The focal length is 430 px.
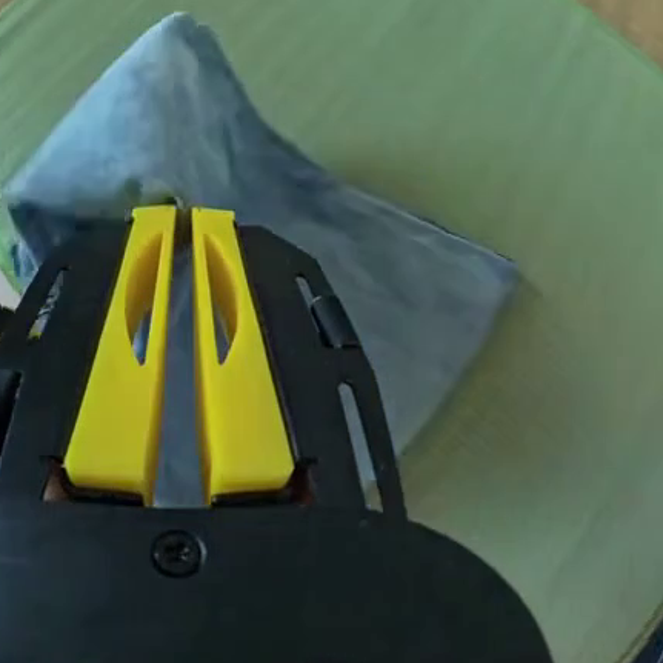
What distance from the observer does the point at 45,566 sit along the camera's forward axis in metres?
0.043

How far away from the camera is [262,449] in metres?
0.071

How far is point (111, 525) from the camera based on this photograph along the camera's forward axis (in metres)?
0.049

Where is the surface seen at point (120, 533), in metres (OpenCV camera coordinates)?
(-0.024, 0.027, 0.049)

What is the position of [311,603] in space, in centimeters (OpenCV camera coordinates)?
(0.0, 3.4, 5.2)

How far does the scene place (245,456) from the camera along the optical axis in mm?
69

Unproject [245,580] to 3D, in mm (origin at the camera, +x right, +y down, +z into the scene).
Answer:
(-8, 32, 51)

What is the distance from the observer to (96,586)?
0.144ft

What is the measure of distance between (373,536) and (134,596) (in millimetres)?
32

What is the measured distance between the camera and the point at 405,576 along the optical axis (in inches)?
2.26

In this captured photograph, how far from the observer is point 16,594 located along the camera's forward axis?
3.9cm

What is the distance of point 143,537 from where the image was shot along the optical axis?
0.050 metres

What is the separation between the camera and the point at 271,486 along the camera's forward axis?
0.069 m
